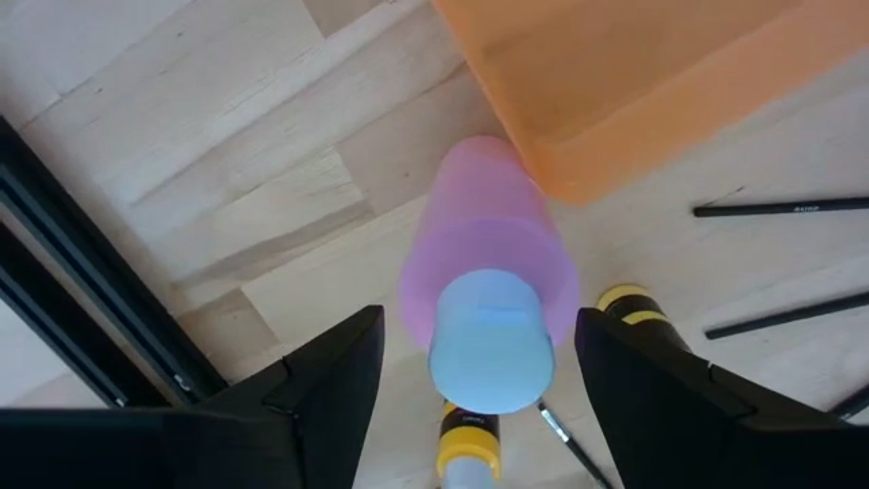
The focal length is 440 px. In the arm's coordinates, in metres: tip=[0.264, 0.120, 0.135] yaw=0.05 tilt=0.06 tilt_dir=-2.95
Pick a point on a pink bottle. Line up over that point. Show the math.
Pink bottle: pixel (488, 277)
Going straight down, the gripper lands at: (479, 325)
Offset right in the picture ~ 0.002 m
Offset up in the picture ~ 0.014 m
Picture right, in the arm's axes = (cos(yaw), sin(yaw)) = (cos(0.05), sin(0.05)) = (0.999, 0.050)
Picture up, in the arm's axes = (-sin(yaw), cos(yaw)) = (-0.050, 0.999)
Move = offset right * picture right + offset up * picture up = 0.002 * (0.999, 0.050) + 0.014 * (-0.050, 0.999) = (0.001, 0.014) m
Target = tip + move = (0.264, 0.120) + (0.001, 0.014) = (0.265, 0.134) m
Length of the move = sqrt(0.001**2 + 0.014**2) = 0.014 m
Lined up before moving (within 0.02 m)? 0.014 < 0.02, so yes
